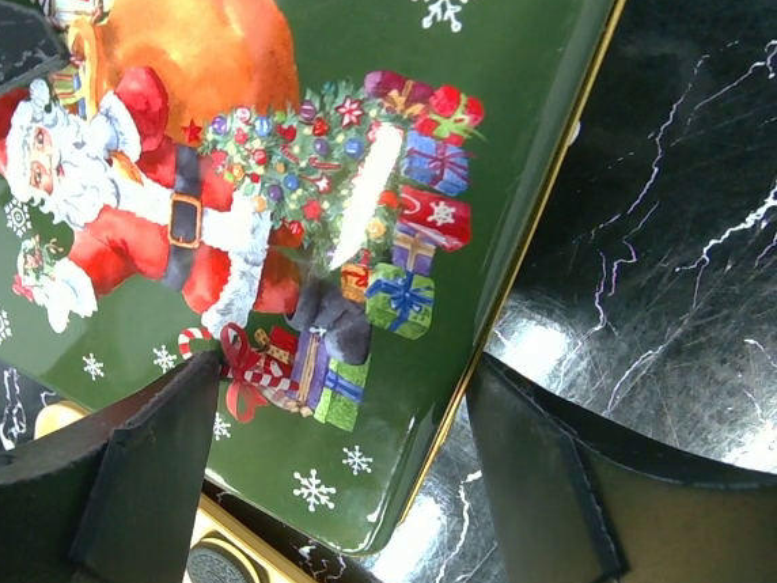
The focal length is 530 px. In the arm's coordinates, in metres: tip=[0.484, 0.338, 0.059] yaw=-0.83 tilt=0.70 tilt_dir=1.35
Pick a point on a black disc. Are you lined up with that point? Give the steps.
Black disc: pixel (220, 576)
Going straight down, the gripper lands at: (341, 363)
Offset right in the image ≈ -0.092 m
Offset up in the image ≈ -0.156 m
Image right, in the arm's axes = (cos(yaw), sin(yaw)) = (cos(-0.83), sin(-0.83)) = (0.675, -0.738)
Image up, in the arm's axes = (-sin(yaw), cos(yaw)) = (0.738, 0.675)
Move = offset right × image right + offset up × image up = -0.092 × (0.675, -0.738) + (-0.156) × (0.738, 0.675) = (-0.177, -0.037) m
New position = tip + move = (0.484, 0.338) + (-0.177, -0.037) = (0.307, 0.301) m
Distance to move = √((-0.177)² + (-0.037)²) = 0.181 m
Lined up (within 0.02 m)? 0.181 ≥ 0.02, so no
